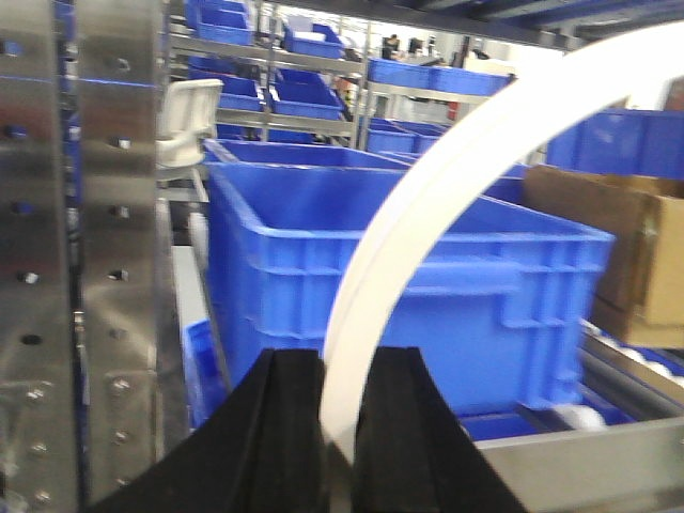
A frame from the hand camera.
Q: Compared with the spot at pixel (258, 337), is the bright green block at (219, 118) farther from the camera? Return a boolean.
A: I can't find the bright green block in this picture.
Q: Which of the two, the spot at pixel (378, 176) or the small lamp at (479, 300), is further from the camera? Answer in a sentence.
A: I don't see the small lamp anywhere in the frame.
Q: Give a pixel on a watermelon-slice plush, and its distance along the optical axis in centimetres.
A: I don't see a watermelon-slice plush.
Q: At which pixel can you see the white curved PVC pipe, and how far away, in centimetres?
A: (449, 181), 10 cm
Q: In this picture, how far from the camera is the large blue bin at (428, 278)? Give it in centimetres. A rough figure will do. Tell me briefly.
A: Roughly 40 cm from the viewpoint.
